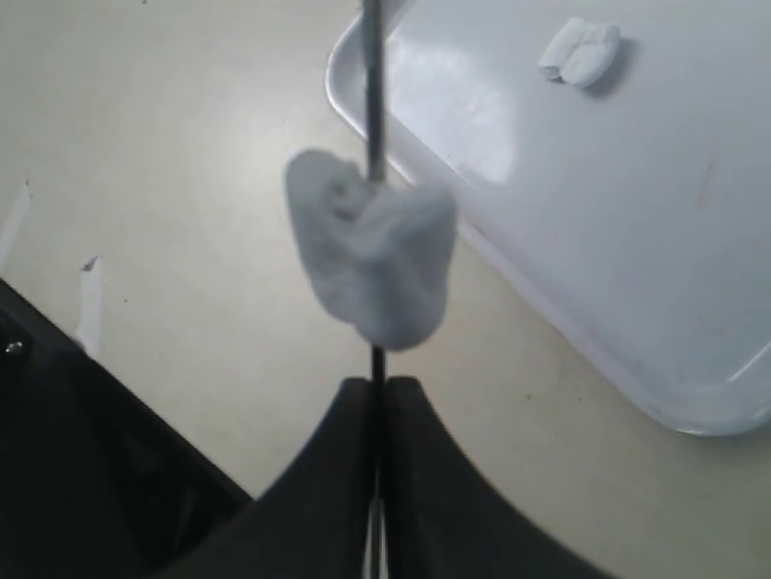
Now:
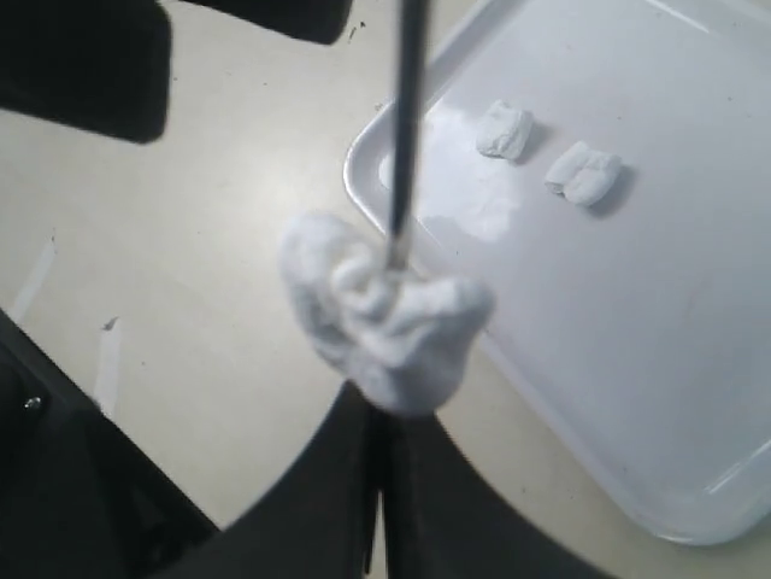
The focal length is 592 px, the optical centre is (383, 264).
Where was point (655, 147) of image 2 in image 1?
[661, 18]
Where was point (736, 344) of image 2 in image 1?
[756, 221]
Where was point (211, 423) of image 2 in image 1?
[199, 356]
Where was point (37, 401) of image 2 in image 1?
[19, 345]
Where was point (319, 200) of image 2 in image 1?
[300, 115]
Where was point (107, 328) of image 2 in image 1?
[87, 268]
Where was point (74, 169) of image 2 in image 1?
[44, 109]
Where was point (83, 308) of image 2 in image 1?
[62, 250]
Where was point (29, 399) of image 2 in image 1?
[10, 344]
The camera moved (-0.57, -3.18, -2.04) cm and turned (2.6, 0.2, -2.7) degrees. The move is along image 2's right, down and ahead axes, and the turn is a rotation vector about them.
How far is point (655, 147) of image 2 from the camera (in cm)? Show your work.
Same point in image 1: (661, 18)
Lens distortion: small
Without the rotation = (661, 18) rotated by (-2.6, -0.2, 2.7) degrees = (664, 62)
Disparity in y = 62 - 147 = -85 px
Pixels from centre = 62 - 264 = -202 px
Depth = (focal length * move down - pixels from centre * move ahead) / disparity = (592 * (-3.18) - (-202) * (-2.04)) / (-85) = (-1882.56 - 412.08) / (-85) = -2294.64 / (-85) = 27.0 cm
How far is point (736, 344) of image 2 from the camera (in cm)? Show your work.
Same point in image 1: (756, 221)
Lens distortion: small
Without the rotation = (756, 221) rotated by (-2.6, -0.2, 2.7) degrees = (754, 265)
Disparity in y = 265 - 344 = -79 px
Pixels from centre = 265 - 264 = 1 px
Depth = (focal length * move down - pixels from centre * move ahead) / disparity = (592 * (-3.18) - 1 * (-2.04)) / (-79) = (-1882.56 - (-2.04)) / (-79) = -1880.52 / (-79) = 23.8 cm
